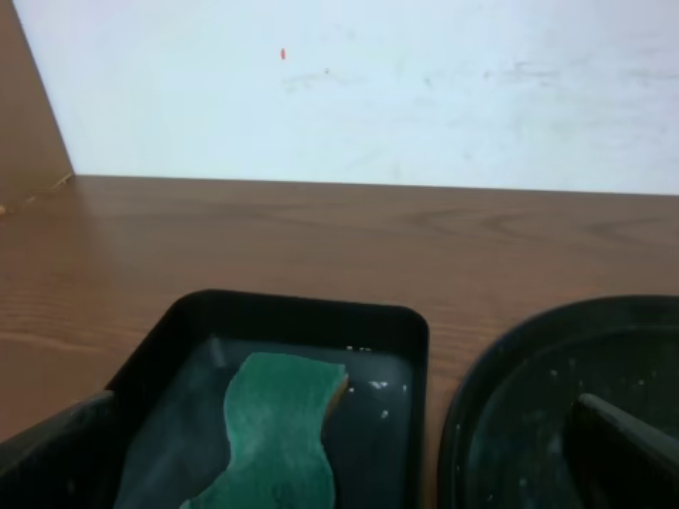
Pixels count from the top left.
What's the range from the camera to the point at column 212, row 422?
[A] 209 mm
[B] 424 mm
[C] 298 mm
C
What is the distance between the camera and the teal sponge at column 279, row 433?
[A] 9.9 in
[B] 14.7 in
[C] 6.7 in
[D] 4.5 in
A
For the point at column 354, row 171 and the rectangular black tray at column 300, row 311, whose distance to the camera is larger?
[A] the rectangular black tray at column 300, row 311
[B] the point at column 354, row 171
B
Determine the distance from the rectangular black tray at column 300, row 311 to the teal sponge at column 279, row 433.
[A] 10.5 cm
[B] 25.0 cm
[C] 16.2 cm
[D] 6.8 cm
A
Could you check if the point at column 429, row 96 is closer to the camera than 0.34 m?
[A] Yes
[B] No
B
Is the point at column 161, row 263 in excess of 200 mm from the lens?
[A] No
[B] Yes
B
